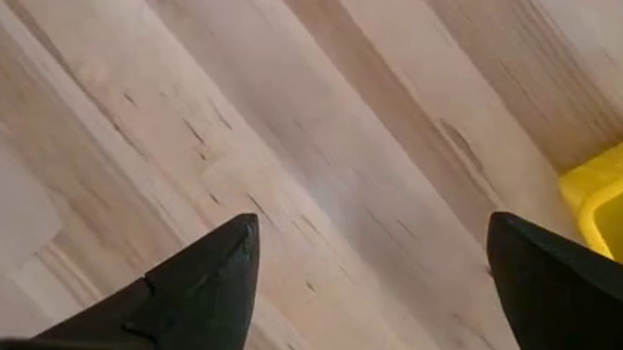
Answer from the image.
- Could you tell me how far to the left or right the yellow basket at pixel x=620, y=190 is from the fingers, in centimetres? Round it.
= right: 8
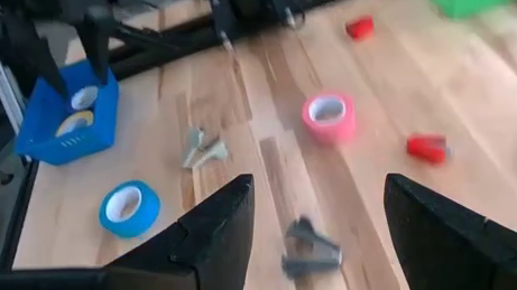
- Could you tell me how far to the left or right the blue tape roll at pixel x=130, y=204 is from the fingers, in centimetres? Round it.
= left: 20
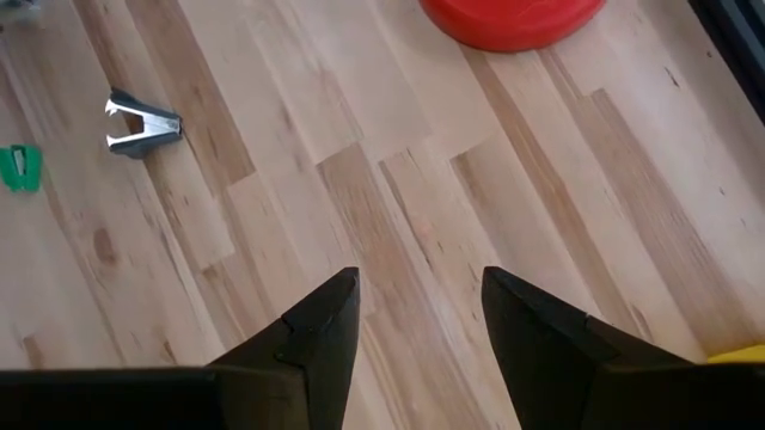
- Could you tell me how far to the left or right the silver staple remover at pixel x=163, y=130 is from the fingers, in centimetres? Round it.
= left: 19
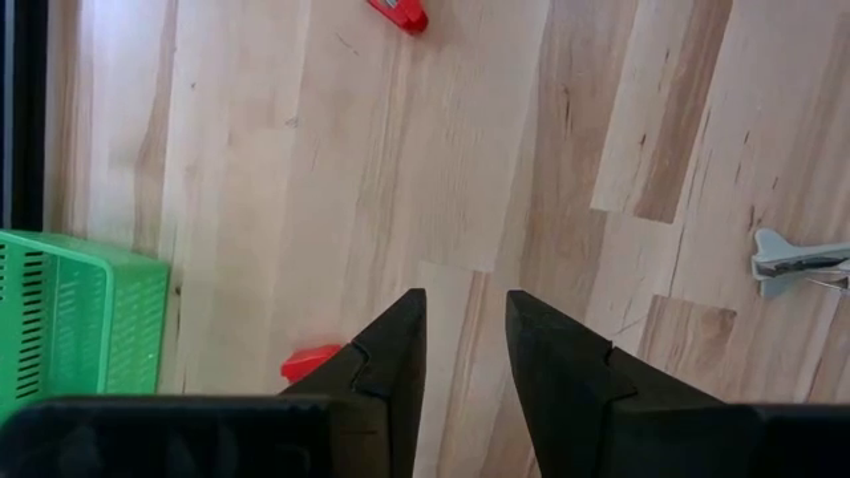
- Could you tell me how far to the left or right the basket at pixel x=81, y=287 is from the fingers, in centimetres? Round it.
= left: 26
